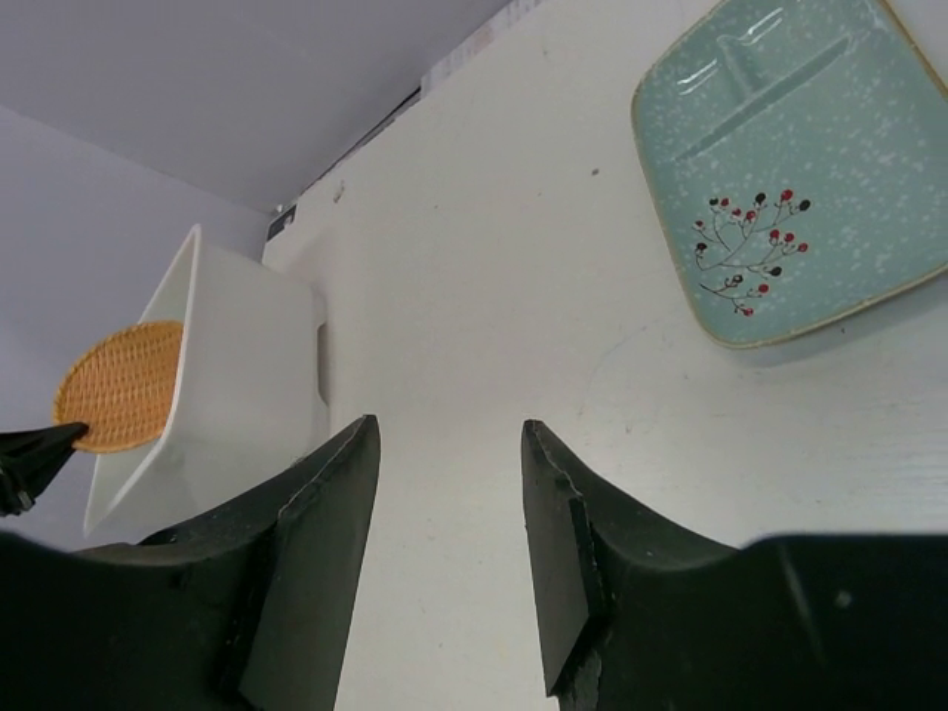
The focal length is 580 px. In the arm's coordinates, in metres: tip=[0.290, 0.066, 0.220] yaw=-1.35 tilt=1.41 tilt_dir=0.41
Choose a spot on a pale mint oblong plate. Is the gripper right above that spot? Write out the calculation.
Pale mint oblong plate: pixel (791, 119)
Spot straight below the gripper: (786, 522)
Error right in the image ~ 0.056 m
Error up in the image ~ 0.204 m
Image right, in the arm's axes = (cos(yaw), sin(yaw)) = (cos(-1.35), sin(-1.35)) = (0.219, -0.976)
Image up, in the arm's axes = (-sin(yaw), cos(yaw)) = (0.976, 0.219)
Move = error right * image right + error up * image up = 0.056 * (0.219, -0.976) + 0.204 * (0.976, 0.219) = (0.211, -0.010) m
Goal = tip + move = (0.290, 0.066) + (0.211, -0.010) = (0.501, 0.056) m
Distance to move = sqrt(0.211**2 + (-0.010)**2) = 0.211 m
Lined up (within 0.02 m)? 0.211 >= 0.02, so no
